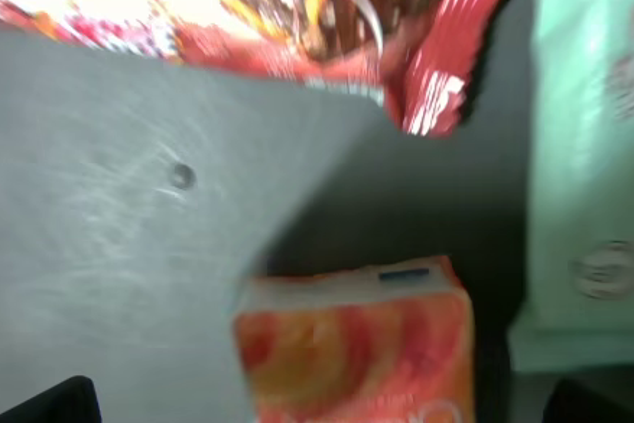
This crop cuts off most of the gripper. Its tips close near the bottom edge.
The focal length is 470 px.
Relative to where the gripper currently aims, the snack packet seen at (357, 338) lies one centimetre to the right and one centimetre up.
